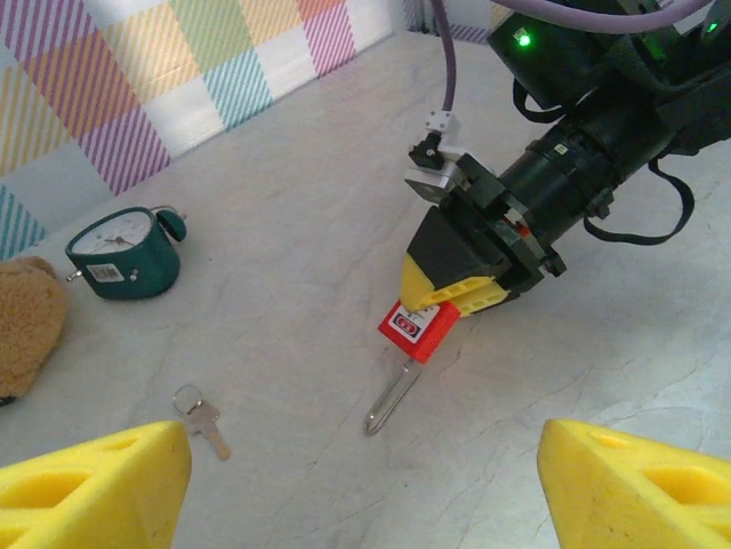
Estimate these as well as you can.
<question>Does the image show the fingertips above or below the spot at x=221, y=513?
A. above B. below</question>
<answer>A</answer>
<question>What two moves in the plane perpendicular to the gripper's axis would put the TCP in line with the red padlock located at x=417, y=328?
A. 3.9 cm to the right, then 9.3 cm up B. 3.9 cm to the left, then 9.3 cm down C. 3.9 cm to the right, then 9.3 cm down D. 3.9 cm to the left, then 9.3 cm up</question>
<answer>C</answer>
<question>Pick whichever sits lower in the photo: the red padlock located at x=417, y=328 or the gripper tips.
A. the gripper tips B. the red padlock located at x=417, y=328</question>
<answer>A</answer>
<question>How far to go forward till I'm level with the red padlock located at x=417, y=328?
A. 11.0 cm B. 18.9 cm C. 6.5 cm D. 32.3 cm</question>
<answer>B</answer>
